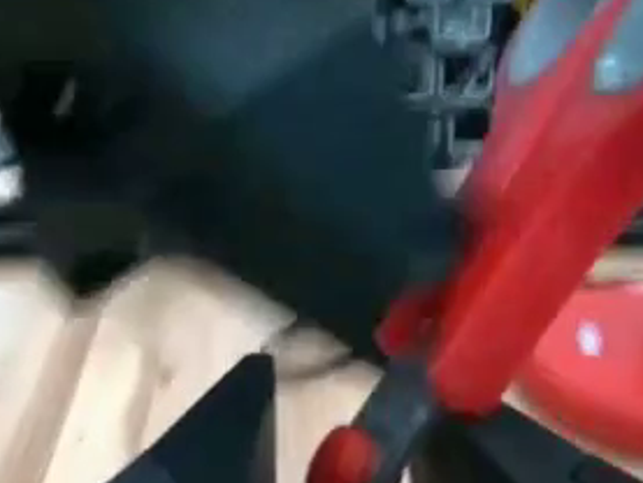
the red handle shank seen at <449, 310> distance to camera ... 3.5 inches.
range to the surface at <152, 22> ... 3.6 inches.
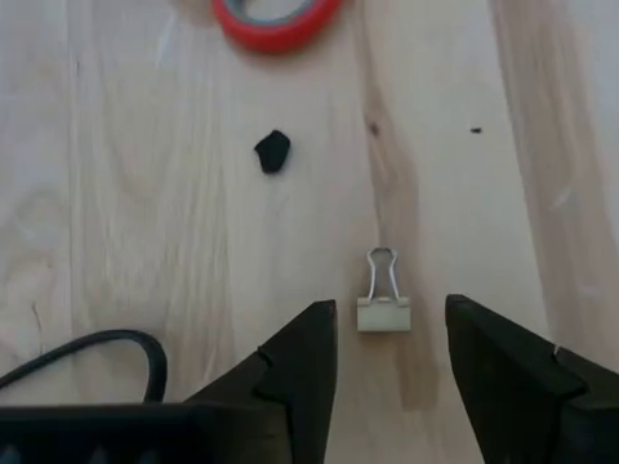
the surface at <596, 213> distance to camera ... 5.1 inches.
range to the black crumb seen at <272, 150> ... 5.4 inches.
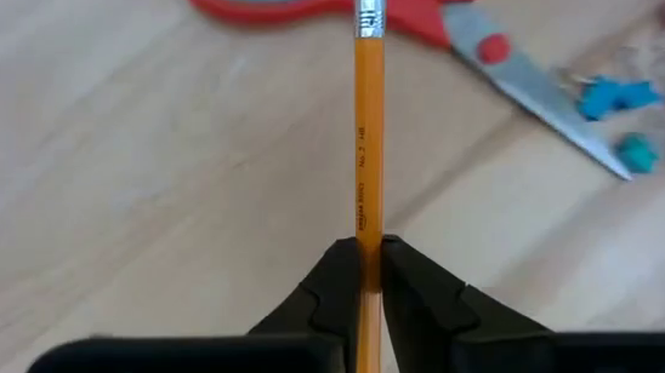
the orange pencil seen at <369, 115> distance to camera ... 3.5 inches.
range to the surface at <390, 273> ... 3.5 inches.
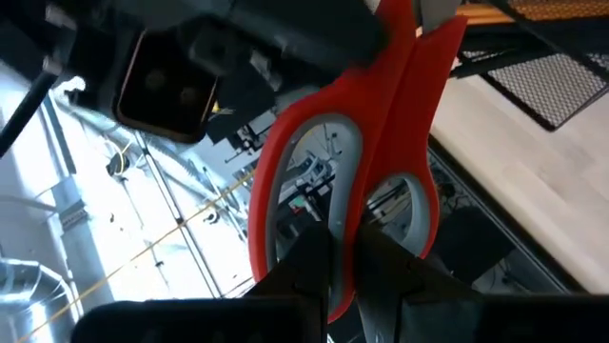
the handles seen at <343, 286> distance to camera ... 3.6 inches.
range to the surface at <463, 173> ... 20.6 inches.
